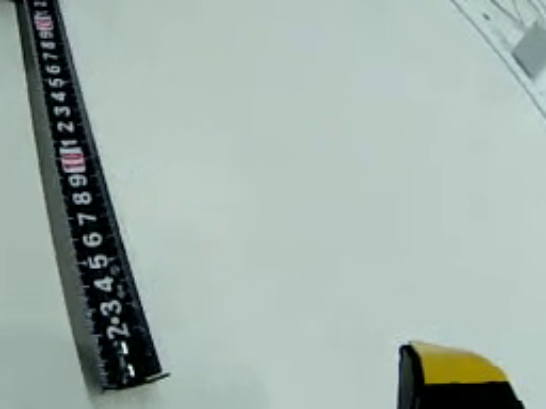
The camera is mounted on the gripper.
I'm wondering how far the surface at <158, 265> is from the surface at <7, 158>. Measured point to point, the surface at <7, 158> and the surface at <158, 265> are 3.4 inches apart.
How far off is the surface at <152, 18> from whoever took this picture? The distance between the lens and the surface at <152, 18> is 10.3 inches.
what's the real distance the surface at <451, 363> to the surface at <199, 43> The distance of the surface at <451, 363> from the surface at <199, 43> is about 9.0 inches.
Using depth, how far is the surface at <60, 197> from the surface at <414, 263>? The Euclidean distance from the surface at <60, 197> to the surface at <414, 263> measures 7.3 inches.
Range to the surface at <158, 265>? Along the camera's viewing axis, the surface at <158, 265> is 7.5 inches out.
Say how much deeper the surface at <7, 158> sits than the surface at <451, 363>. Subtracting the depth of the surface at <451, 363> from that of the surface at <7, 158> gives 3.1 inches.
